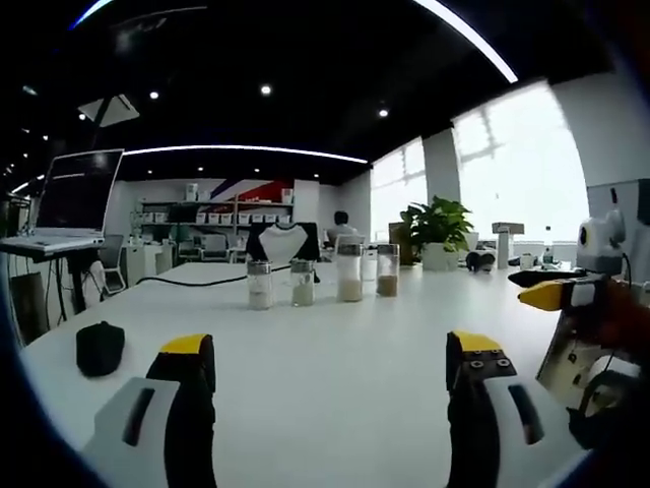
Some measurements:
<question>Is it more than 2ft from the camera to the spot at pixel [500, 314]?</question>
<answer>no</answer>
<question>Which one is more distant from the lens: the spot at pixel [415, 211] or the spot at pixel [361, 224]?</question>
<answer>the spot at pixel [361, 224]</answer>
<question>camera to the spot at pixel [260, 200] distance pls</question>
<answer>16.1ft</answer>
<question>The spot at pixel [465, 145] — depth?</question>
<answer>7.5ft</answer>
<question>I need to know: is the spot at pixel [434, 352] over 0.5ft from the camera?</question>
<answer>yes</answer>
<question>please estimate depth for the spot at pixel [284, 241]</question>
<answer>4.4ft</answer>
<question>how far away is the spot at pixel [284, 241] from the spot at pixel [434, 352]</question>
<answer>4.0ft</answer>
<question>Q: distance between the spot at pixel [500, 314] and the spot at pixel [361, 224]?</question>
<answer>15.4ft</answer>
